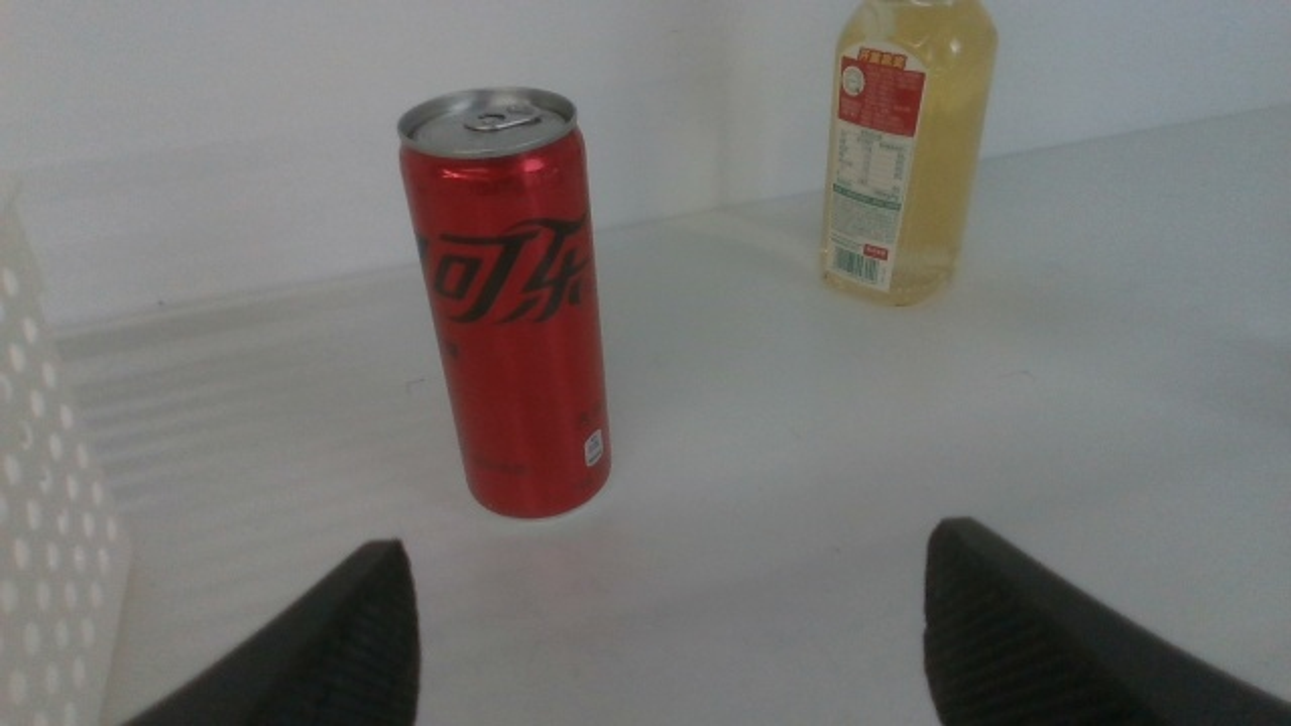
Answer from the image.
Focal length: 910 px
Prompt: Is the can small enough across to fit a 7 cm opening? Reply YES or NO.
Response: YES.

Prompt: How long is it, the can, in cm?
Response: 15.0 cm.

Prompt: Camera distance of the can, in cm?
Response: 27.8 cm.

